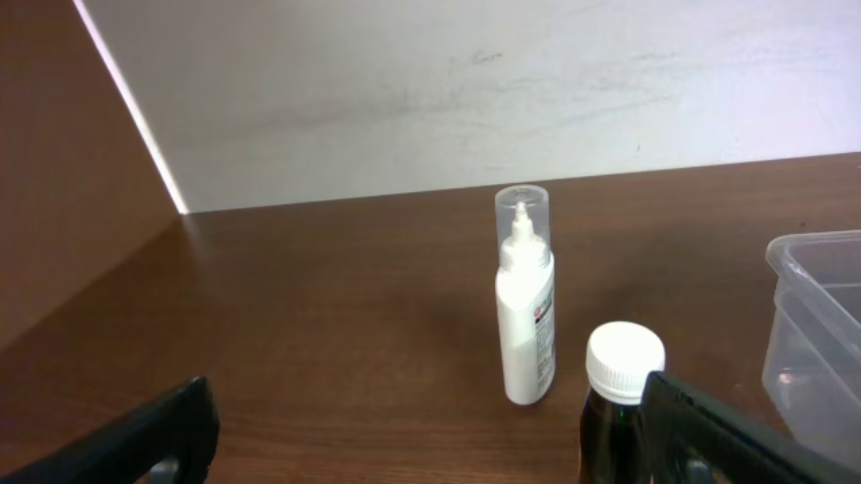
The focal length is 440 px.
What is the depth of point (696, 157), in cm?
57.8
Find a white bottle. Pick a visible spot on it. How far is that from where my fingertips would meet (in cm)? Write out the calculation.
Where the fingertips would meet: pixel (426, 397), depth ≈ 9.5 cm
White bottle: pixel (525, 274), depth ≈ 24.5 cm
Forward = object depth − fingertip depth = 24.5 − 9.5 = 15.0 cm
Right of the fingertips ≈ 5.4 cm
Down from the fingertips ≈ -1.6 cm
Distance = √(forward² + right² + down²) = √(15.0² + 5.4² + (-1.6)²) = 16.0 cm
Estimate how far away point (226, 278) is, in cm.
52.5
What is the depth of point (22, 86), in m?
0.52
